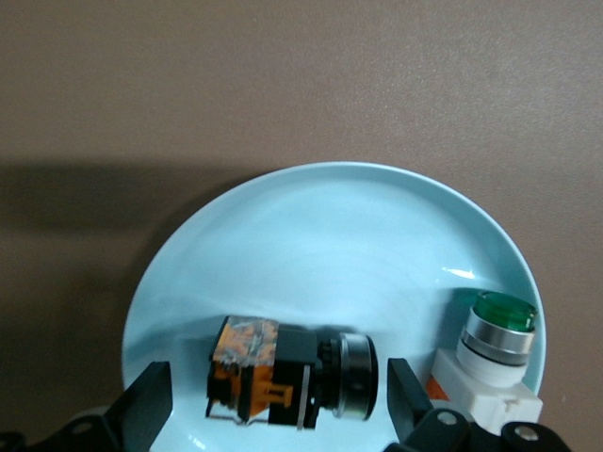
[request] If tape were laid horizontally from the left edge of the picture, which would it reach using less tape, the white-and-green component seen at (490, 353) or the orange switch seen at (292, 375)?
[reply] the orange switch
[request] If a gripper meant to grasp the rightmost of the orange switch seen at (292, 375) or the white-and-green component seen at (490, 353) in the image slipped onto the other one, which did it end up grasping?
[reply] the orange switch
